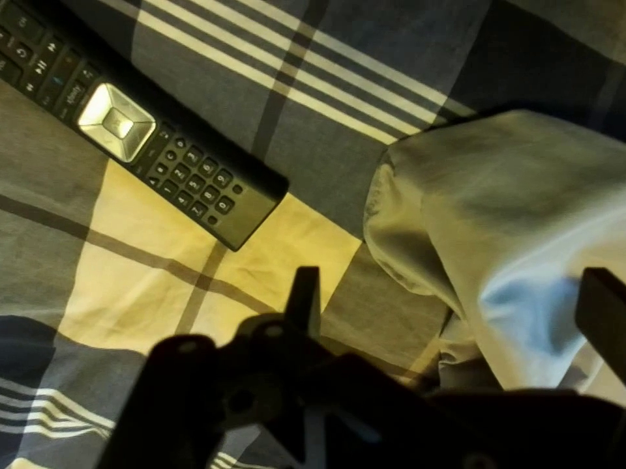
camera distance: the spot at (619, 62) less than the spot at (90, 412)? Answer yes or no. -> yes
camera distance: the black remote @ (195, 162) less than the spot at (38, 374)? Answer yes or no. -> yes
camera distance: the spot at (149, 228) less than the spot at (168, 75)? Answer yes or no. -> no
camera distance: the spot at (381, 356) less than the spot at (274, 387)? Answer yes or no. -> no
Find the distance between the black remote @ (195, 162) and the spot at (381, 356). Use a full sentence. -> Measured point to point, the black remote @ (195, 162) and the spot at (381, 356) are 0.175m apart.
